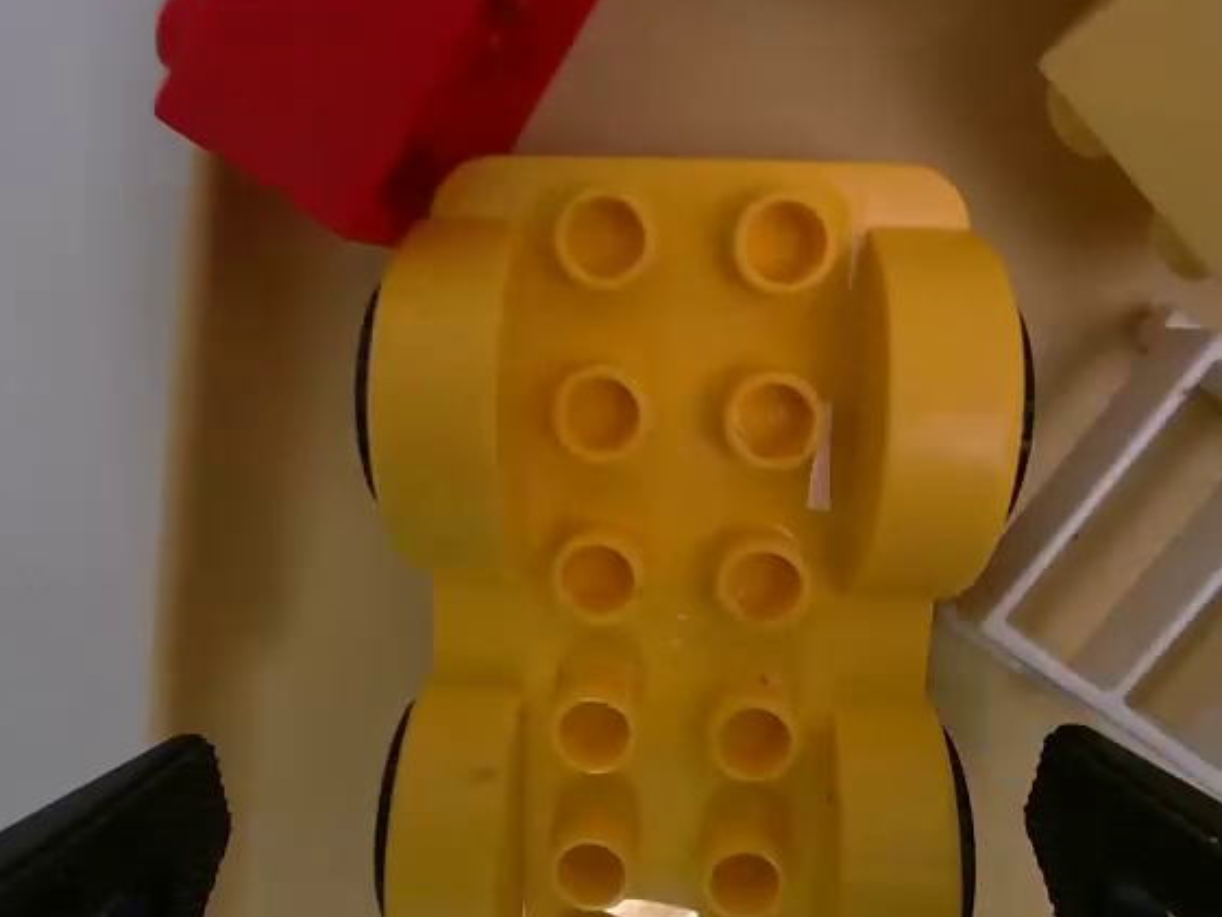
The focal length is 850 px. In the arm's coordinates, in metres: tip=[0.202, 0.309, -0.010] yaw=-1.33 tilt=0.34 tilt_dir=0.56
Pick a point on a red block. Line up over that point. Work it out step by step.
Red block: at (380, 72)
Going straight down, the gripper lands at: (630, 780)
Gap right in the picture ≈ -0.019 m
Gap up in the picture ≈ 0.071 m
Picture right, in the arm's axes = (cos(yaw), sin(yaw)) = (cos(-1.33), sin(-1.33)) = (0.238, -0.971)
Picture up, in the arm's axes = (-sin(yaw), cos(yaw)) = (0.971, 0.238)
Move = gap right * picture right + gap up * picture up = -0.019 * (0.238, -0.971) + 0.071 * (0.971, 0.238) = (0.064, 0.035) m
Goal = tip + move = (0.202, 0.309) + (0.064, 0.035) = (0.266, 0.344) m
Length of the move = sqrt(0.064^2 + 0.035^2) = 0.073 m
Lined up before the move (within 0.02 m)? 0.073 >= 0.02, so no
